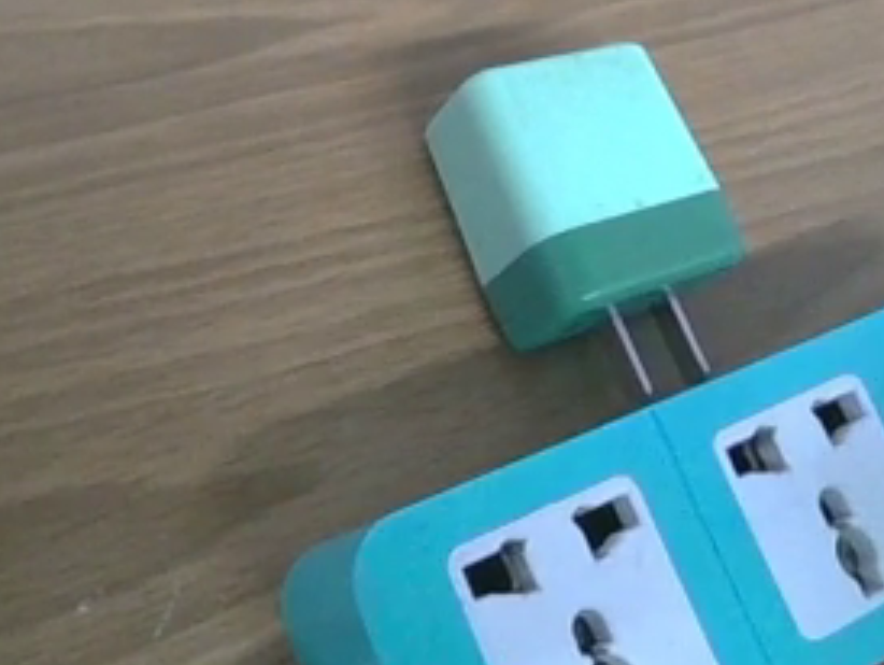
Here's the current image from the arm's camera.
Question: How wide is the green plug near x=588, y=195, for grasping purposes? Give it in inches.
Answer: 1.8 in

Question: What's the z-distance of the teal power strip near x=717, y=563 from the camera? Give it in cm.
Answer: 18.7 cm

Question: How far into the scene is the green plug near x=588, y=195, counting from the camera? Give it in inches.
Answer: 8.3 in

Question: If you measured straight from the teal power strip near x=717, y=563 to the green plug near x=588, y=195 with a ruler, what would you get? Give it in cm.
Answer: 6.1 cm

